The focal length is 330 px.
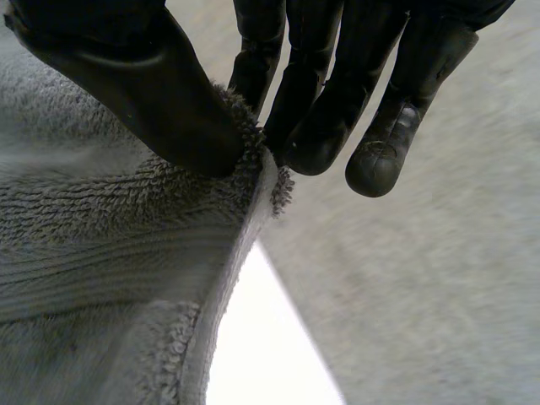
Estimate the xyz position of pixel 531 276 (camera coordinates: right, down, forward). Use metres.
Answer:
(0.464, 0.134, 0.577)

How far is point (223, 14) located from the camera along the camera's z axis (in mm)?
775

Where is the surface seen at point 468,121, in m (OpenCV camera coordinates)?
(0.364, -0.142, 0.595)

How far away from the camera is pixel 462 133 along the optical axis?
60.1 centimetres

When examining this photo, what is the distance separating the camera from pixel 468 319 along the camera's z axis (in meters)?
0.621

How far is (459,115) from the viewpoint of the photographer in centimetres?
60.0

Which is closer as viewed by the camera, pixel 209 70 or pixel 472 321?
pixel 472 321

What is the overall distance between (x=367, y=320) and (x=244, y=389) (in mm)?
318

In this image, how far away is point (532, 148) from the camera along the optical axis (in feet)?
1.842

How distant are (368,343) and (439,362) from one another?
136mm

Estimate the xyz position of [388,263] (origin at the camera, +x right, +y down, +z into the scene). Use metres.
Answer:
(0.246, 0.130, 0.672)

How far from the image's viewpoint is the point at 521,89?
1.840 feet

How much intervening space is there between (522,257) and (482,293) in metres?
0.093

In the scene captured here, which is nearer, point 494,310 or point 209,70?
point 494,310

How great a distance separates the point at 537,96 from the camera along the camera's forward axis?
553 millimetres

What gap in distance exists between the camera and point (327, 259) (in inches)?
28.45

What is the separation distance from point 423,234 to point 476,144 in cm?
18.9

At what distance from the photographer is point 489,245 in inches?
23.55

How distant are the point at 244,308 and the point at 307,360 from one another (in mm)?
205

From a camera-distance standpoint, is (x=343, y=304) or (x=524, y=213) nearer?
(x=524, y=213)

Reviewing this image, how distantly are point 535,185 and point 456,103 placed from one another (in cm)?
19.3
